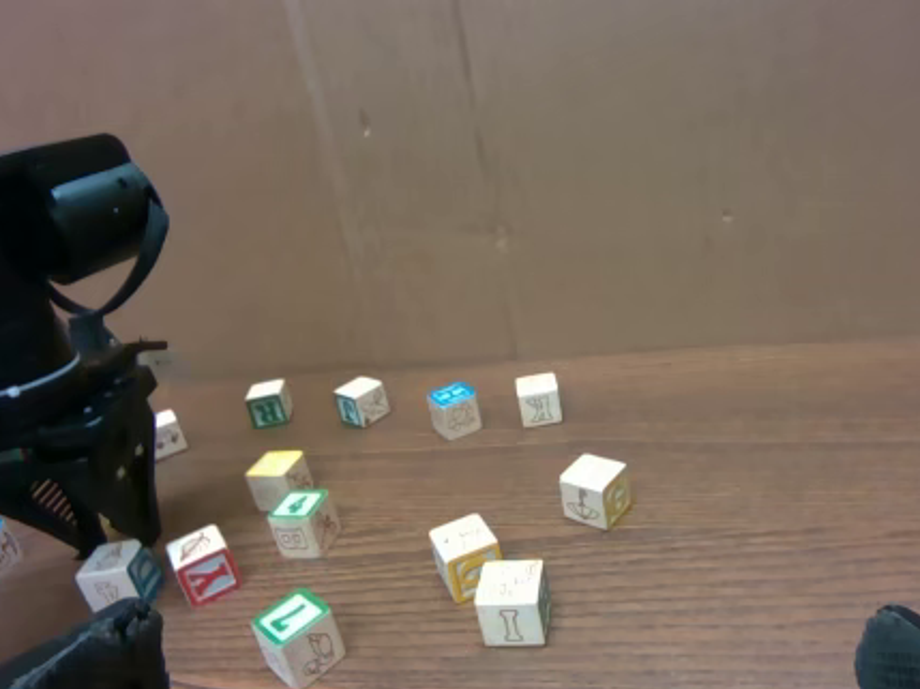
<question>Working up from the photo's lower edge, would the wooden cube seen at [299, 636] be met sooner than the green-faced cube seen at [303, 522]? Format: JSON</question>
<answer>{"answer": "yes"}</answer>
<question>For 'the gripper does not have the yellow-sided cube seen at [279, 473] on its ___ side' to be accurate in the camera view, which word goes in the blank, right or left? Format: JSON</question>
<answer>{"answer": "right"}</answer>
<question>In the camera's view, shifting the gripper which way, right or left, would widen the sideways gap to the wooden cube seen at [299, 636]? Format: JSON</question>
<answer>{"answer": "right"}</answer>
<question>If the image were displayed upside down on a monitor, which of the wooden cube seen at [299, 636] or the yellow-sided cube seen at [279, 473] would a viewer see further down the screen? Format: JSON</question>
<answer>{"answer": "the yellow-sided cube"}</answer>
